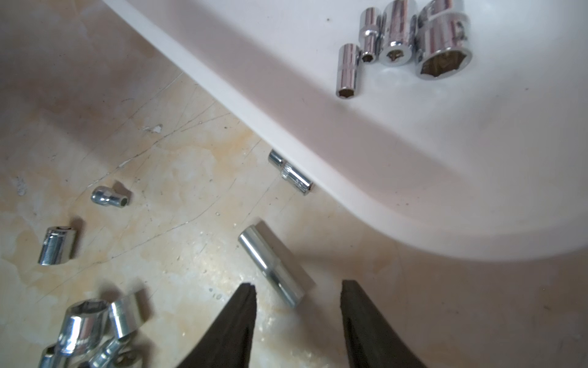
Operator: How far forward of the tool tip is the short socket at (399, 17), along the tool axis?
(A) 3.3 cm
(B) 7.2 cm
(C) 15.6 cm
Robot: B
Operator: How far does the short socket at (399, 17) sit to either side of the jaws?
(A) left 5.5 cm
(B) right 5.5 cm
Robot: B
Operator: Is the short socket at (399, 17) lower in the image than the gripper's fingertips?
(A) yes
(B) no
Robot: B
